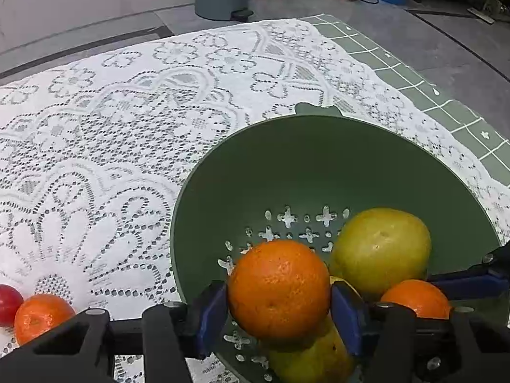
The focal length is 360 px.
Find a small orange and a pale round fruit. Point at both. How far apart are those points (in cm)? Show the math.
Small orange: at (281, 283), depth ≈ 13.7 cm
Pale round fruit: at (382, 247), depth ≈ 21.5 cm
Gap across the image ≈ 6.3 cm
Depth gap = 21.5 - 13.7 = 7.8 cm
Distance = sqrt(gap across the image^2 + depth gap^2) = sqrt(6.3^2 + 7.8^2) = 10.0 cm
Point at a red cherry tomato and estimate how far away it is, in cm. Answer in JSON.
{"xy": [2, 301], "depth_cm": 17.8}
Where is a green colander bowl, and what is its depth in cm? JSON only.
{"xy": [294, 177], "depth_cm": 26.7}
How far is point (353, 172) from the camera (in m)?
0.267
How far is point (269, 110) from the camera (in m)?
0.376
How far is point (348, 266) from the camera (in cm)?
22.4
